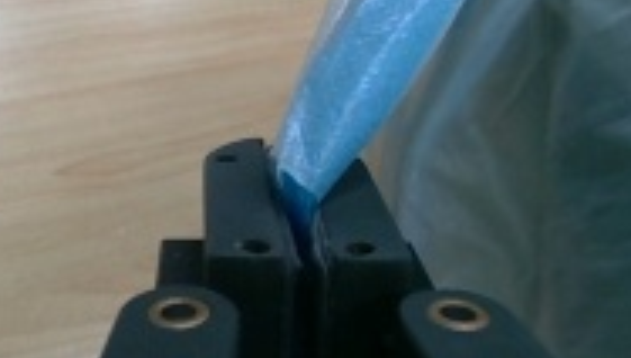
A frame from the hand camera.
| far object the spot at (x=180, y=25) vs the spot at (x=5, y=275) | spot at (x=180, y=25) |
| far object the spot at (x=278, y=52) vs the spot at (x=399, y=59) | spot at (x=278, y=52) |
| far object the spot at (x=264, y=5) vs the spot at (x=133, y=167) | spot at (x=264, y=5) |
| depth reading for the spot at (x=305, y=251) (centimetres) | 9.5 |
| est. distance the spot at (x=133, y=167) to the spot at (x=180, y=25) (centimetres) | 12.2 |
| dist the spot at (x=5, y=275) to the spot at (x=278, y=52) (centimetres) | 22.1 |
